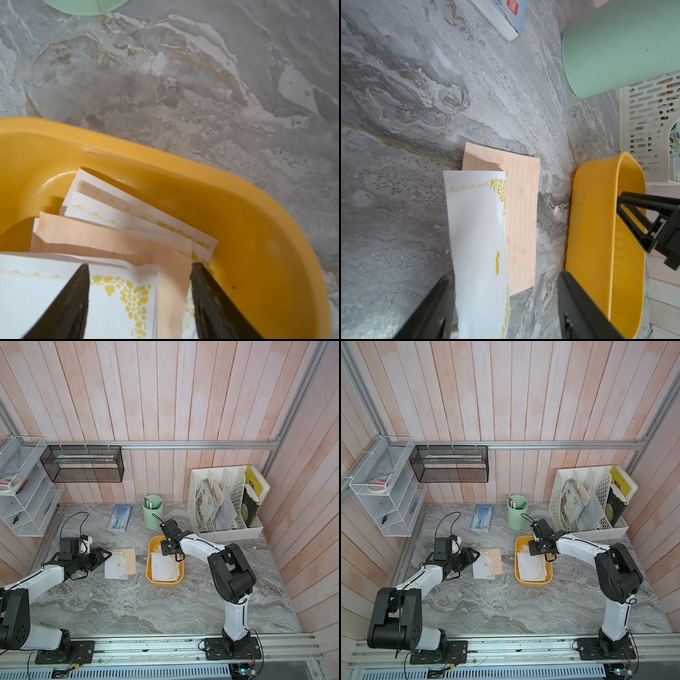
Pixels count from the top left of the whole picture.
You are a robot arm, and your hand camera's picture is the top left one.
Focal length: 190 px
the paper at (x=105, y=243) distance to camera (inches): 4
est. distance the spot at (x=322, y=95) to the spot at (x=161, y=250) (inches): 6
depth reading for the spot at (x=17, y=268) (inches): 4
